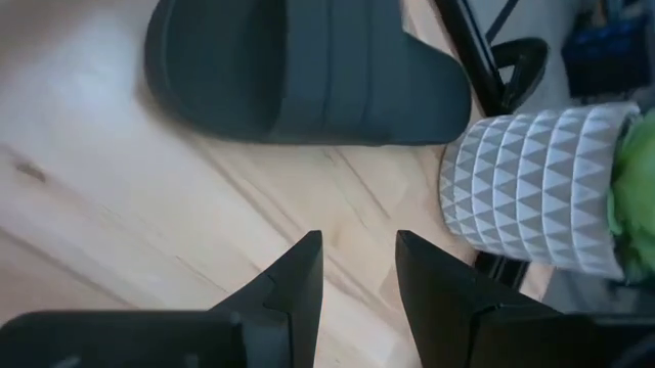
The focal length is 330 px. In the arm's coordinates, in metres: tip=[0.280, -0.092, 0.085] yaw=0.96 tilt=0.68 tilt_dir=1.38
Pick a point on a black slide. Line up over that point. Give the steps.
Black slide: at (307, 72)
Spot straight below the gripper: (238, 201)
Gap right in the image ≈ 0.017 m
Gap up in the image ≈ 0.068 m
Image right, in the arm's axes = (cos(yaw), sin(yaw)) = (cos(0.96), sin(0.96)) = (0.574, 0.819)
Image up, in the arm's axes = (-sin(yaw), cos(yaw)) = (-0.819, 0.574)
Move = gap right × image right + gap up × image up = 0.017 × (0.574, 0.819) + 0.068 × (-0.819, 0.574) = (-0.046, 0.053) m
Goal = tip + move = (0.280, -0.092) + (-0.046, 0.053) = (0.234, -0.039) m
Distance to move = √((-0.046)² + 0.053²) = 0.070 m
Lined up to begin with (within 0.02 m)? 0.070 ≥ 0.02, so no
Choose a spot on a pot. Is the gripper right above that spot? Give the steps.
Pot: at (537, 188)
Spot straight below the gripper: (238, 201)
Gap right in the image ≈ 0.194 m
Gap up in the image ≈ 0.004 m
Image right, in the arm's axes = (cos(yaw), sin(yaw)) = (cos(0.96), sin(0.96)) = (0.574, 0.819)
Image up, in the arm's axes = (-sin(yaw), cos(yaw)) = (-0.819, 0.574)
Move = gap right × image right + gap up × image up = 0.194 × (0.574, 0.819) + 0.004 × (-0.819, 0.574) = (0.108, 0.161) m
Goal = tip + move = (0.280, -0.092) + (0.108, 0.161) = (0.388, 0.069) m
Distance to move = √(0.108² + 0.161²) = 0.194 m
Lined up (within 0.02 m)? 0.194 ≥ 0.02, so no
